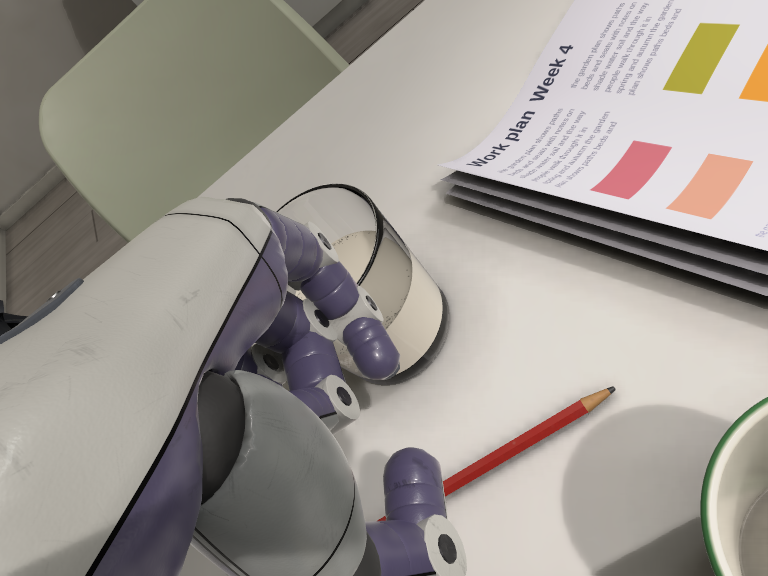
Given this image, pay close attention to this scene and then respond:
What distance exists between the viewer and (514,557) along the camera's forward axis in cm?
27.0

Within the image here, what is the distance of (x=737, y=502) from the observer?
203 mm

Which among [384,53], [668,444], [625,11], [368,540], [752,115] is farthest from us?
[384,53]

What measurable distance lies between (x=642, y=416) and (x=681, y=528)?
1.88 inches

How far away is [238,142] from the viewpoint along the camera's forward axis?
90.6 cm

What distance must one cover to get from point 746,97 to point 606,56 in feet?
0.289

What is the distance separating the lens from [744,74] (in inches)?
12.57

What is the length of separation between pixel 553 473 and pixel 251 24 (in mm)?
717

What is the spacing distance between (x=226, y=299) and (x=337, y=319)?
0.083 m

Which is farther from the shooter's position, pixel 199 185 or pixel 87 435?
pixel 199 185

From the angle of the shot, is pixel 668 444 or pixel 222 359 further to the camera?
pixel 668 444

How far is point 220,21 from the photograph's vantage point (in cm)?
79.1

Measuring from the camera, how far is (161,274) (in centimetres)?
10.4

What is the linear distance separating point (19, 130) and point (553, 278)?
2.491 m

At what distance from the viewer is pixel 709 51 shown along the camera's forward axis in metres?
0.336

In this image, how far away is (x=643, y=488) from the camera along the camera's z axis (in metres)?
0.257

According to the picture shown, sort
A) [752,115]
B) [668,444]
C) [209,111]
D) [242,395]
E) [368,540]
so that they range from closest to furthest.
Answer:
[242,395] → [368,540] → [668,444] → [752,115] → [209,111]

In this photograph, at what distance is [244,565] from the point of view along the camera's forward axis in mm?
101

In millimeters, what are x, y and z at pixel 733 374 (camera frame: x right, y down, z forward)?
(150, 37, 260)

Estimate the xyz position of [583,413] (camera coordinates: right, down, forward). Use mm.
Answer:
(92, 58, 279)

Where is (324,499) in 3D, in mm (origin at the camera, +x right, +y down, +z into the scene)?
(-10, 36, 104)
